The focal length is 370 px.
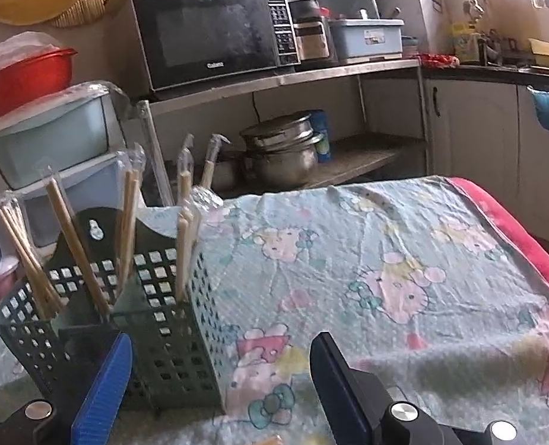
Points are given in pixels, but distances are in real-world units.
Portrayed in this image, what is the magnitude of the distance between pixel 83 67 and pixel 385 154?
1.11 m

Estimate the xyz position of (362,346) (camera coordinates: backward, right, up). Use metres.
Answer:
(-0.302, 0.080, -0.107)

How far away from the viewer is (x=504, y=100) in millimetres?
1128

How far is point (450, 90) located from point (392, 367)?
1398mm

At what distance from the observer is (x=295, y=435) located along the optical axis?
0.23m

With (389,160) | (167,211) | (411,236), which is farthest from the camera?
(389,160)

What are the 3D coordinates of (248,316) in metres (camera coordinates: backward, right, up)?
(-0.367, -0.026, -0.097)

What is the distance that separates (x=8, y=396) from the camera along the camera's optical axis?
26.3cm

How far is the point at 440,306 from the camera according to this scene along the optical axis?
329 millimetres

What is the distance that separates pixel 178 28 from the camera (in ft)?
2.61

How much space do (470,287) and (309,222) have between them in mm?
266

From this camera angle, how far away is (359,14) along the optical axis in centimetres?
125.3

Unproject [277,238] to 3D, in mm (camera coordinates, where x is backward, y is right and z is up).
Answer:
(-521, 4, -23)

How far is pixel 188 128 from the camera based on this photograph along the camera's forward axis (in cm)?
123.4

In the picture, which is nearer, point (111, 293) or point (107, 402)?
point (107, 402)

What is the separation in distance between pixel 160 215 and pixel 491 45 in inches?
64.76

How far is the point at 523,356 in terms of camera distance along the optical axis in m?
0.23

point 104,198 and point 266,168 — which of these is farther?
point 266,168

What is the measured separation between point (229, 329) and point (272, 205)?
32.1 centimetres

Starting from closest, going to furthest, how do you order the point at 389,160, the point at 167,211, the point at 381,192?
the point at 381,192 → the point at 167,211 → the point at 389,160

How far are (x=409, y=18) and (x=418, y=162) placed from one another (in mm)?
742

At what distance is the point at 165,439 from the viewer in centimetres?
23.3

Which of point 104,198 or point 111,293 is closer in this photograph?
point 111,293
